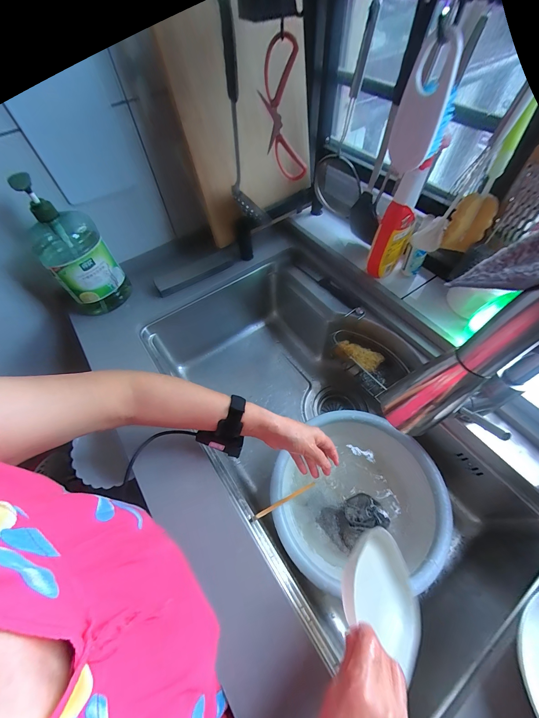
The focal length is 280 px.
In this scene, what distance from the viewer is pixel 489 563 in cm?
48.2

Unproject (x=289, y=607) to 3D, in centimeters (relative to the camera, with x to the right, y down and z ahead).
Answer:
(2.6, 32.8, 36.7)

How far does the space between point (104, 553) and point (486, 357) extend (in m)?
0.329

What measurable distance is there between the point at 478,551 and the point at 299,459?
38.4 cm

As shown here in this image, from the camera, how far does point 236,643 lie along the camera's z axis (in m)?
0.350

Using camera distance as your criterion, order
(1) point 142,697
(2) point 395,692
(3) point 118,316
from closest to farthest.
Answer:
(1) point 142,697 < (2) point 395,692 < (3) point 118,316

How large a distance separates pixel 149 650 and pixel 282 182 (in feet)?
2.563

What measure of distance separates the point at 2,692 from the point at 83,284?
61.8 centimetres

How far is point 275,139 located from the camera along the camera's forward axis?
42.0 centimetres

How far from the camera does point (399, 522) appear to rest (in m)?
0.585

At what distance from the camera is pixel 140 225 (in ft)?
2.811

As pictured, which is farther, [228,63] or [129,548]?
[228,63]

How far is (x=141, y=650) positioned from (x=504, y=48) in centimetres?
81.2

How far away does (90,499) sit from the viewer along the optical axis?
0.836 ft

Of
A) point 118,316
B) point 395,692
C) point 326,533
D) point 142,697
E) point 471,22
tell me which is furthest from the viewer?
point 118,316

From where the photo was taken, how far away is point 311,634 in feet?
1.186

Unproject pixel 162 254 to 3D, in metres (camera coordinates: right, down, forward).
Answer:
(-0.269, -0.264, 0.702)

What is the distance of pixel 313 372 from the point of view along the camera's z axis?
788 millimetres

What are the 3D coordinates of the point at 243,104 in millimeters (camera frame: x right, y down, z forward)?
(-46, -460, 503)

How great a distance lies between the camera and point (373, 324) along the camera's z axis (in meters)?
0.630

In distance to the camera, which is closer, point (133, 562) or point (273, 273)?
point (133, 562)

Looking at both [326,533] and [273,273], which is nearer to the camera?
[326,533]

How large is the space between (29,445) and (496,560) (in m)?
0.696
